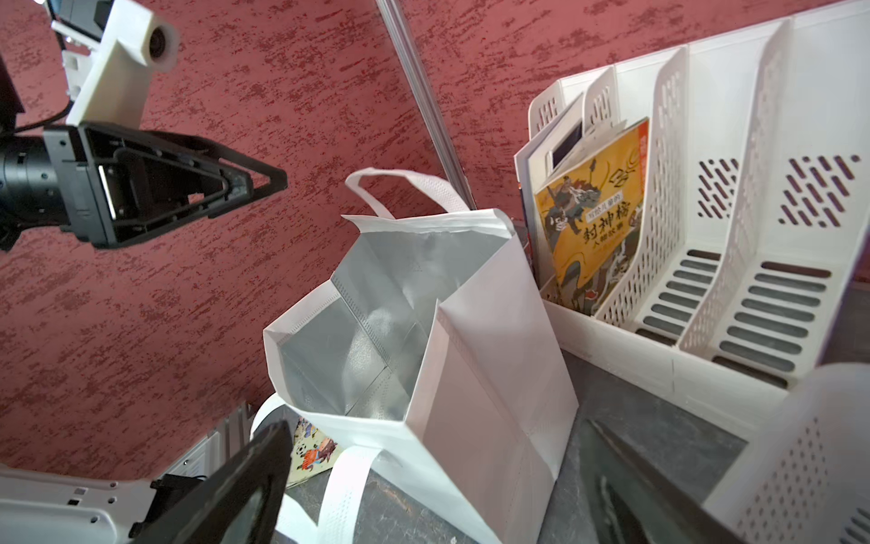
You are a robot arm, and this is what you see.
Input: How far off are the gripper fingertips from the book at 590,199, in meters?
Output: 0.348 m.
